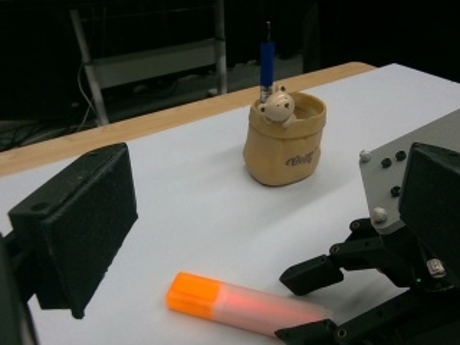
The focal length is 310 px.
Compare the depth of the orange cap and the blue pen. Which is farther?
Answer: The blue pen is further.
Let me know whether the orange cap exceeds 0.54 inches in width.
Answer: Yes
